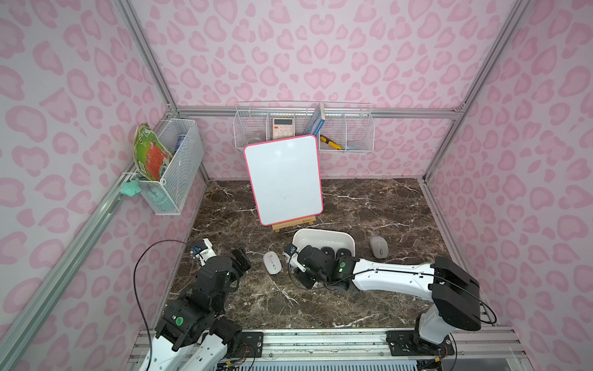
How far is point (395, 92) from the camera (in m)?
0.929
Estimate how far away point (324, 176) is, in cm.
126.9
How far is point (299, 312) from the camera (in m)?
0.817
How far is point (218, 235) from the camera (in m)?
1.021
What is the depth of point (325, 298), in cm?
84.4
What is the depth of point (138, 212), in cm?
78.8
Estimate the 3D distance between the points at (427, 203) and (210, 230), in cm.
103.3
